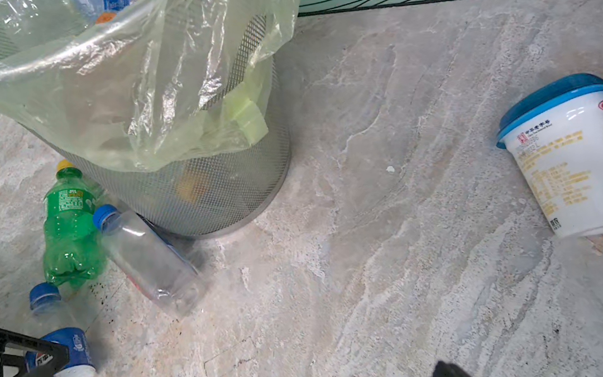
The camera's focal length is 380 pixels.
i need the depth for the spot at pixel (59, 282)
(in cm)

39.4 cm

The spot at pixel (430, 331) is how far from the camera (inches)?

14.3 in

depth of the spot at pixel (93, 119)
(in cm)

19.6 cm

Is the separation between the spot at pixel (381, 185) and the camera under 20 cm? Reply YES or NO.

NO

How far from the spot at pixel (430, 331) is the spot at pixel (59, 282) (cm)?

38.6 cm

